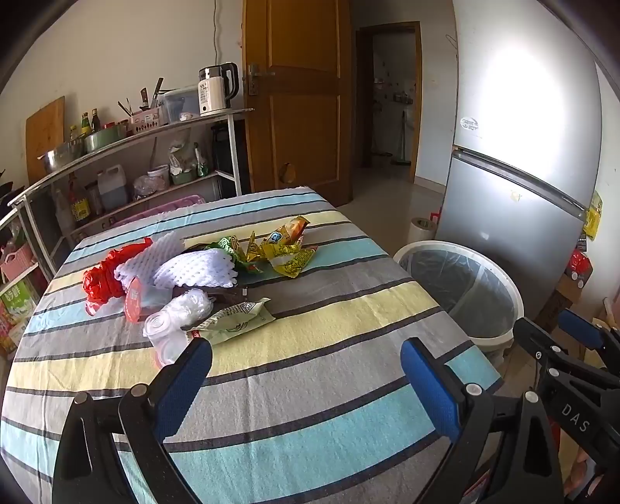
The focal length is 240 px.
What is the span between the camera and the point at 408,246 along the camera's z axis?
38.7 centimetres

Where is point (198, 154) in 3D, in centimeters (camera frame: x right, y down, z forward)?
(-58.2, -62.0, 106.5)

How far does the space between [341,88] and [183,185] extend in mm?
1128

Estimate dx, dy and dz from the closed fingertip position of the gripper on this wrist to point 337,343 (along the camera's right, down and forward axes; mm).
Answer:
(25, 25, 60)

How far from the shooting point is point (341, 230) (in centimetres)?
34.9

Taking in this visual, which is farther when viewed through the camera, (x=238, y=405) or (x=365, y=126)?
(x=365, y=126)

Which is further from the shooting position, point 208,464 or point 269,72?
point 269,72

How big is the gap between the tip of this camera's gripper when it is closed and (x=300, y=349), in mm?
63

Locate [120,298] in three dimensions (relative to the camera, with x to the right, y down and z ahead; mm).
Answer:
(-237, 34, 232)

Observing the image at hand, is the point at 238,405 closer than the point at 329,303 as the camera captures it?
Yes

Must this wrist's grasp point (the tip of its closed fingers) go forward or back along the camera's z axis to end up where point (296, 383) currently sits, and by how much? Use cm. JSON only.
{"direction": "forward", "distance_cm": 3.1}

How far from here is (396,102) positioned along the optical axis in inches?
107.83

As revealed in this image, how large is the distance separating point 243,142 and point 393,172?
221.8 cm

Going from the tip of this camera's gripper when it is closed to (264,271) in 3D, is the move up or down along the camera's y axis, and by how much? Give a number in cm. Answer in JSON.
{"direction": "up", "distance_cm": 3.4}

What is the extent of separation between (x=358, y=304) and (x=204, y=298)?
0.478ft

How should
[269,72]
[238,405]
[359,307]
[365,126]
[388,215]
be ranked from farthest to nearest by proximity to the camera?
[365,126] > [388,215] > [269,72] > [359,307] > [238,405]

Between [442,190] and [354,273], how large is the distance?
2.434 meters

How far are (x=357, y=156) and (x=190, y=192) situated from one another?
2206mm

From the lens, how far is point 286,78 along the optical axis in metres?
0.954

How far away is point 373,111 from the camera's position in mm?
2472

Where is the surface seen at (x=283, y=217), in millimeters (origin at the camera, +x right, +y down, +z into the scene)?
(-40, -89, 388)

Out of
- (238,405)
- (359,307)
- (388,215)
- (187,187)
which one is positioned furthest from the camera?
(388,215)

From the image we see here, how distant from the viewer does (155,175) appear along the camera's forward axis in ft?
3.192

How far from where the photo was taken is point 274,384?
161 mm

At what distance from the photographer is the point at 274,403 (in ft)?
0.488

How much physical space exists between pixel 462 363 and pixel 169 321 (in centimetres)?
26.1

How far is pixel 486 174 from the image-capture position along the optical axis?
499 mm
